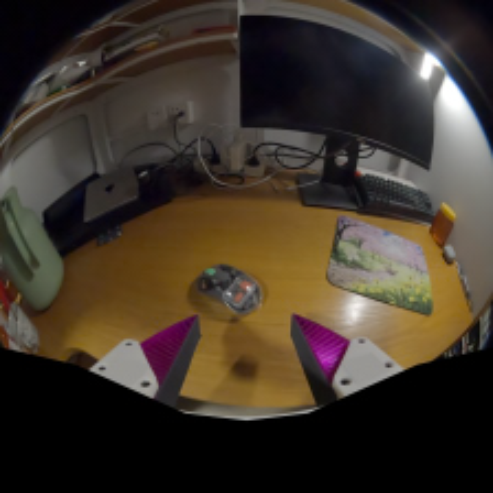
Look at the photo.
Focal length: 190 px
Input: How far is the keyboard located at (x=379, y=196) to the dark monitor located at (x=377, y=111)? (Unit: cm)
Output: about 23.3 centimetres
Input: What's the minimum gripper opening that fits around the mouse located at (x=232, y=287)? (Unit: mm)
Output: about 51 millimetres
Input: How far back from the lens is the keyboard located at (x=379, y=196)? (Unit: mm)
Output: about 410 millimetres
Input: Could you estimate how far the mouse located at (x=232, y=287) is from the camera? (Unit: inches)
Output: about 10.1 inches
